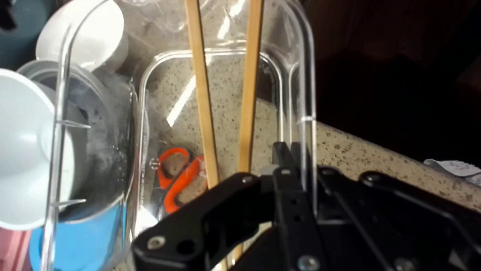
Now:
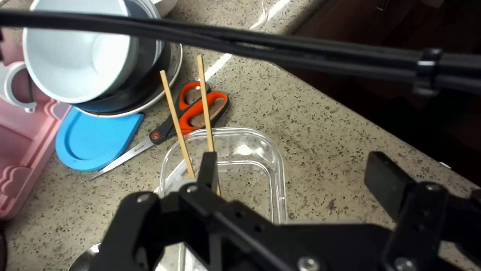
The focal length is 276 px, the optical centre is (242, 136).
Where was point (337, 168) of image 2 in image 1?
hidden
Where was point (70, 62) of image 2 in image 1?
[17, 165]
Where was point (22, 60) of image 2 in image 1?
out of view
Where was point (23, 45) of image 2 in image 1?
out of view
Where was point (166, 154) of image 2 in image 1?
hidden
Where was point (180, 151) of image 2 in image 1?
hidden
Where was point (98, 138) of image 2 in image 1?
[77, 242]
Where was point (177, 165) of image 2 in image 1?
hidden
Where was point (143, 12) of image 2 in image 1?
[84, 87]
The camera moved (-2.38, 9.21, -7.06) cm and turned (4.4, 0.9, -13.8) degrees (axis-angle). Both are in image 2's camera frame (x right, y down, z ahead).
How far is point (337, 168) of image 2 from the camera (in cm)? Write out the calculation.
Same point in image 1: hidden, so can't triangulate
Estimated depth ≈ 32.8 cm
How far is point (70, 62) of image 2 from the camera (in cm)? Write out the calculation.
Same point in image 1: (17, 165)
Lens distortion: small
Corrected for the turn = (17, 165) rotated by (-4.4, -0.9, 13.8) degrees = (6, 131)
Disparity in y = 131 - 62 = 69 px
Pixels from centre = 131 - 136 = -5 px
Depth = (focal length × move down - pixels from centre × move ahead) / disparity = (276 × 9.21 - (-5) × (-7.06)) / 69 = (2541.96 - 35.3) / 69 = 2506.66 / 69 = 36.3 cm
